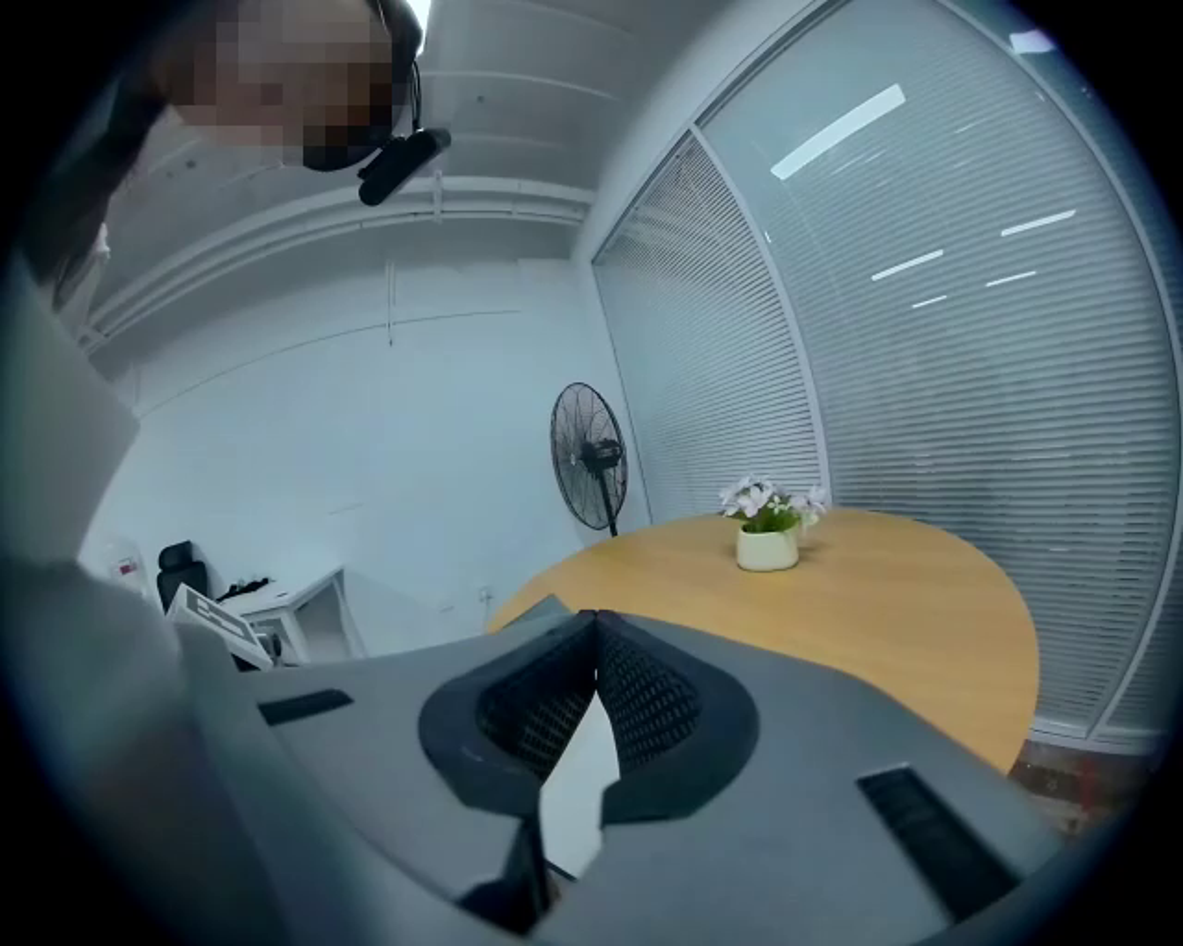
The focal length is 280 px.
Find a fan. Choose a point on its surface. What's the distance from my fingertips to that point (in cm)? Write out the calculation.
Where the fingertips would meet: at (581, 603), depth ≈ 10.7 cm
Fan: at (588, 459), depth ≈ 145.4 cm
Forward = object depth − fingertip depth = 145.4 − 10.7 = 134.7 cm
Right of the fingertips ≈ -4.4 cm
Down from the fingertips ≈ -11.9 cm
Total distance = √(forward² + right² + down²) = √(134.7² + (-4.4)² + (-11.9)²) = 135.3 cm
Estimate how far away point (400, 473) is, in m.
1.388
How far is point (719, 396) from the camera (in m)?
1.099
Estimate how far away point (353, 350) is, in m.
1.289
